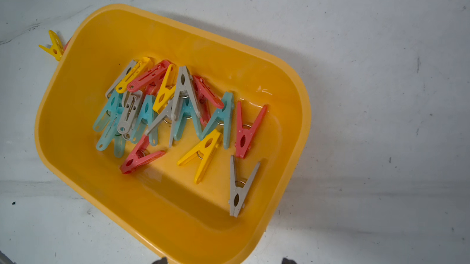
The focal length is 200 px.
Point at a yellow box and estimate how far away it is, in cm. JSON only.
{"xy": [173, 213], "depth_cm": 21.1}
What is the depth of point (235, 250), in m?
0.148
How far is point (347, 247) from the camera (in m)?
0.176
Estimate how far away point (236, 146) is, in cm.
20.2
